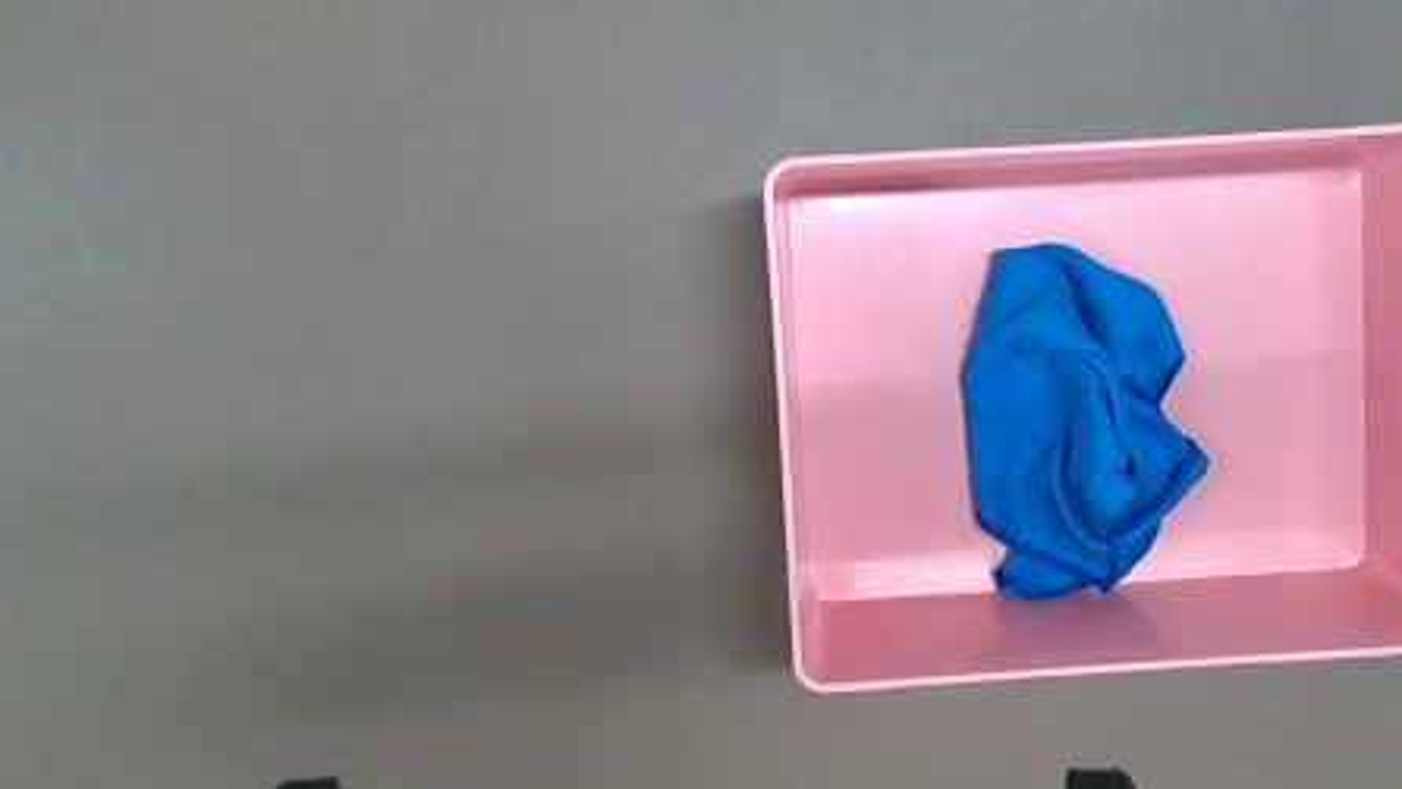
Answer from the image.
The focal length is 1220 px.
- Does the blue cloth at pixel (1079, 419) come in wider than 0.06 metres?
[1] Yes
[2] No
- 1
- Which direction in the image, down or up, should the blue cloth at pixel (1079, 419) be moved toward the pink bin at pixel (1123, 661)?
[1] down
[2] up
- 1
